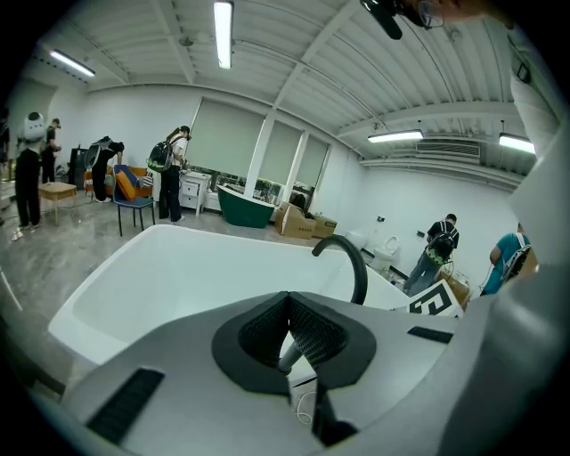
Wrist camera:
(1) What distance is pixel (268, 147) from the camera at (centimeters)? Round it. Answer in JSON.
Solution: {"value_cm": 279}
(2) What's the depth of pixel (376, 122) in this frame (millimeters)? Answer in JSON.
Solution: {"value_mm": 1755}
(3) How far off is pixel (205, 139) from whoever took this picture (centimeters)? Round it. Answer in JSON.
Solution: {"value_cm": 231}
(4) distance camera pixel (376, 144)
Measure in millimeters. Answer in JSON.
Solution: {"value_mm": 2658}
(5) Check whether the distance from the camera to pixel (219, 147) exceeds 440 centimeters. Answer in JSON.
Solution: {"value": false}
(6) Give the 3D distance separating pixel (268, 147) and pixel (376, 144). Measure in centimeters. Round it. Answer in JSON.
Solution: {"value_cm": 266}
